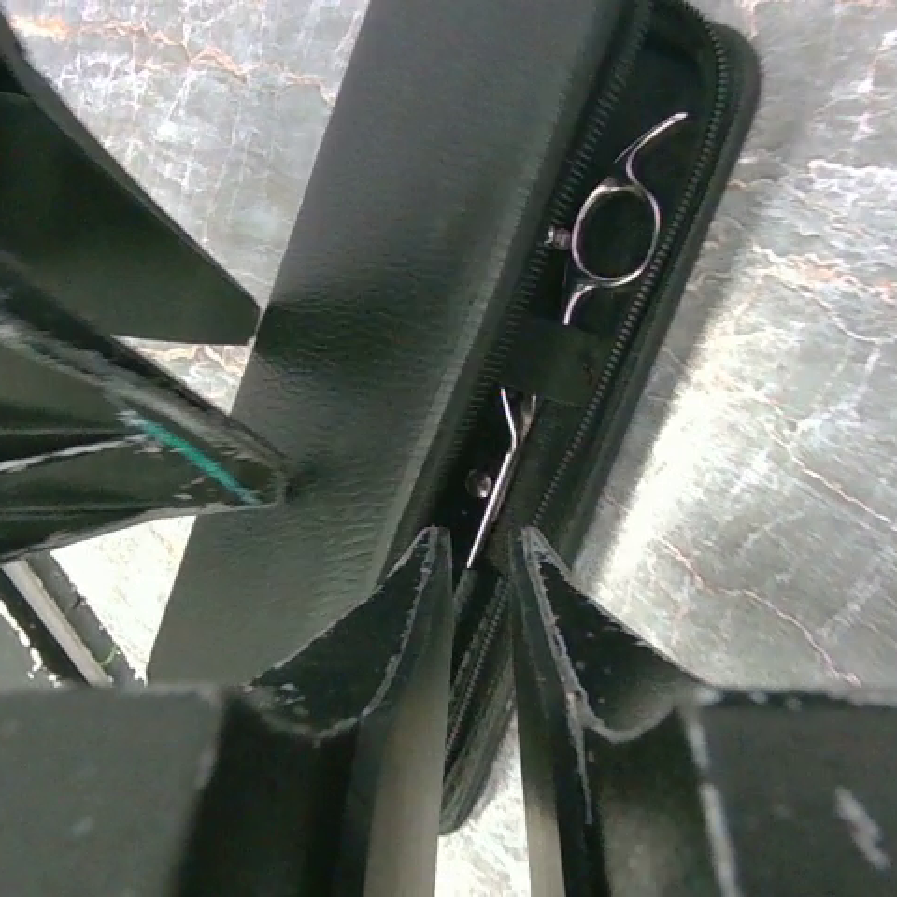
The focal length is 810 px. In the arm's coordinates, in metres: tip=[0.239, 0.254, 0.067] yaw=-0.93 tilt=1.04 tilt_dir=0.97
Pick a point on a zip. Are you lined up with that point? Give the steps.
Zip: at (720, 94)
Going straight down, the gripper lands at: (596, 535)
Offset right in the image ~ 0.036 m
Offset up in the image ~ 0.099 m
Image right, in the arm's axes = (cos(yaw), sin(yaw)) = (cos(-0.93), sin(-0.93)) = (0.598, -0.802)
Image up, in the arm's axes = (-sin(yaw), cos(yaw)) = (0.802, 0.598)
Move = offset right * image right + offset up * image up = 0.036 * (0.598, -0.802) + 0.099 * (0.802, 0.598) = (0.101, 0.030) m
Goal = tip + move = (0.239, 0.254) + (0.101, 0.030) = (0.340, 0.284) m
Length of the move = sqrt(0.101**2 + 0.030**2) = 0.105 m
Lined up (within 0.02 m)? 0.105 >= 0.02, so no
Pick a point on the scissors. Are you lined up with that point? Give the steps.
Scissors: at (621, 185)
Going straight down, the gripper lands at: (596, 535)
Offset right in the image ~ 0.012 m
Offset up in the image ~ 0.082 m
Image right, in the arm's axes = (cos(yaw), sin(yaw)) = (cos(-0.93), sin(-0.93)) = (0.598, -0.802)
Image up, in the arm's axes = (-sin(yaw), cos(yaw)) = (0.802, 0.598)
Move = offset right * image right + offset up * image up = 0.012 * (0.598, -0.802) + 0.082 * (0.802, 0.598) = (0.073, 0.039) m
Goal = tip + move = (0.239, 0.254) + (0.073, 0.039) = (0.312, 0.293) m
Length of the move = sqrt(0.073**2 + 0.039**2) = 0.083 m
Lined up (within 0.02 m)? 0.083 >= 0.02, so no
